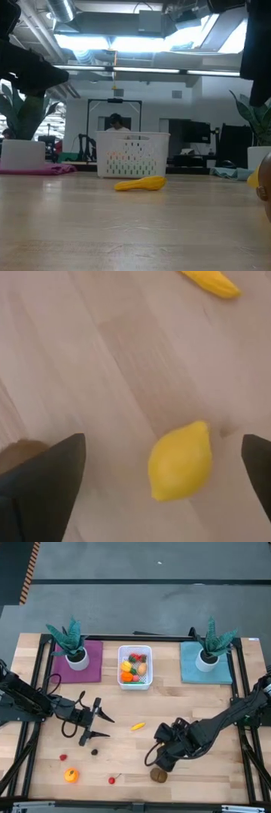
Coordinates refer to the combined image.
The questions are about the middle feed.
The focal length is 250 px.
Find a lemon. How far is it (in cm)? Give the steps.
Position in the image: (181, 460)
Opposite edges: (176, 429), (183, 497)
Size in the image = √((183 - 176)² + (497 - 429)²) = 68 px
Actual size ≈ 4.9 cm
Depth = focal length · actual size / size in the image = 250 · 4.9 / 68 = 18.0 cm
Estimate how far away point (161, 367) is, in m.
0.21
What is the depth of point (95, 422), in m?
0.22
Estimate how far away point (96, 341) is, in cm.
21.9
